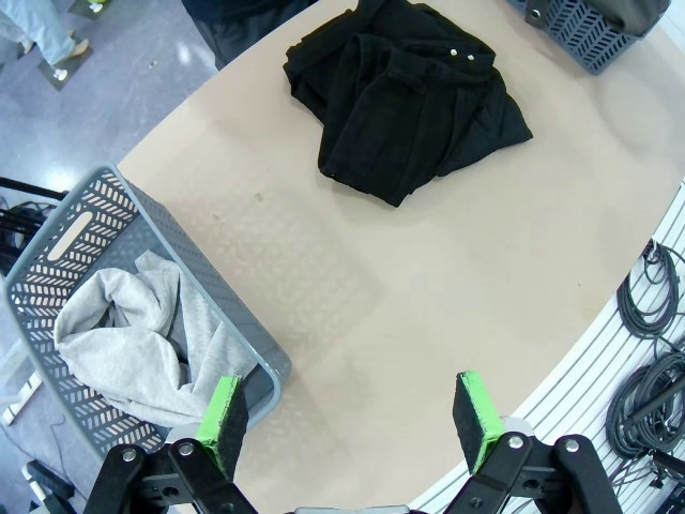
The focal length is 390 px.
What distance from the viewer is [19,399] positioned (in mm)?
1273

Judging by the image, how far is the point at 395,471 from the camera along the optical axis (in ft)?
1.37

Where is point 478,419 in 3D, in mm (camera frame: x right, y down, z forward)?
(40, 47, 102)

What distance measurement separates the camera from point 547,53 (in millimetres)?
475

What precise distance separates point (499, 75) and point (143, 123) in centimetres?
148.6

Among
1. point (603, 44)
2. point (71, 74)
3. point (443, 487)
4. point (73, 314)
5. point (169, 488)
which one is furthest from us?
point (71, 74)

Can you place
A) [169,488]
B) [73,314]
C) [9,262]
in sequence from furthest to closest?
[9,262]
[73,314]
[169,488]

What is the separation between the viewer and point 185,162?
47.2 centimetres

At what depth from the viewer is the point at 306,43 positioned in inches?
15.28

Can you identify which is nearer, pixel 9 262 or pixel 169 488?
pixel 169 488

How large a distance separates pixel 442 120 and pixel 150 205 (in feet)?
1.09

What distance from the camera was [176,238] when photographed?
0.38m

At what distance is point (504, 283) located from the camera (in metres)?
0.44

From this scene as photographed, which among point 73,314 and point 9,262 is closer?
point 73,314

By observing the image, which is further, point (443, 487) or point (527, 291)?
point (443, 487)

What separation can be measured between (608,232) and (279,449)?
513 millimetres

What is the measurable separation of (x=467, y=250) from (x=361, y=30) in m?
0.28

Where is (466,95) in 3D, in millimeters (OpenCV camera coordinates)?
(142, -185, 398)

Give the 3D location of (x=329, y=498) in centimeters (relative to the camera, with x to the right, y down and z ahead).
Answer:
(-1.5, 29.5, 41.6)

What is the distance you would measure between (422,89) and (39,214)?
5.857 feet

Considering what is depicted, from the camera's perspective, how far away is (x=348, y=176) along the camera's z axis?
410 mm

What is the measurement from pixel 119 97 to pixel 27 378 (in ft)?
4.51

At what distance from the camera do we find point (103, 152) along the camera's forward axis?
1.43 meters
